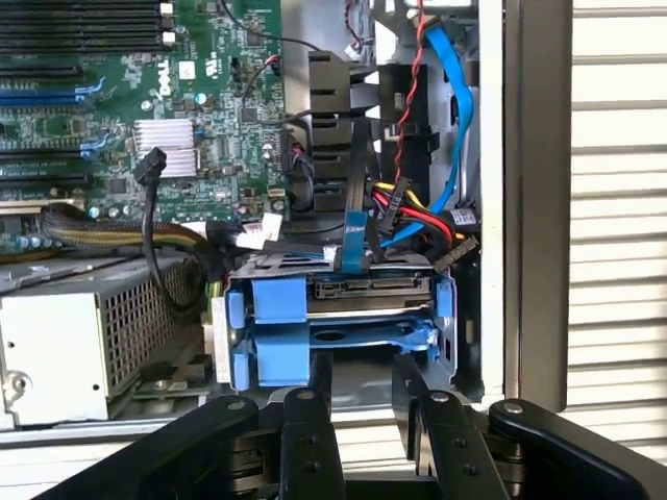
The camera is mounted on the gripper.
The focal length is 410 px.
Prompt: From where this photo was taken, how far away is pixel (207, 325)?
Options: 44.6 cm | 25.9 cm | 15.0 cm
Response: 25.9 cm

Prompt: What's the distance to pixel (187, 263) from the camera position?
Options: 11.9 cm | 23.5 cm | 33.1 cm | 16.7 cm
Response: 33.1 cm

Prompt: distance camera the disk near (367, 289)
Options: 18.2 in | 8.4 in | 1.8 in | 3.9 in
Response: 8.4 in

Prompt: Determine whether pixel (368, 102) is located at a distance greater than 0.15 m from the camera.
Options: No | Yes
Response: Yes

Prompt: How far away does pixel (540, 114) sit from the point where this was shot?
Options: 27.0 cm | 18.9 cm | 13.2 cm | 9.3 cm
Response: 18.9 cm

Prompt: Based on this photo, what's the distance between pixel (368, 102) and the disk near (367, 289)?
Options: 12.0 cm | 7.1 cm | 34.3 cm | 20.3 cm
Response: 12.0 cm

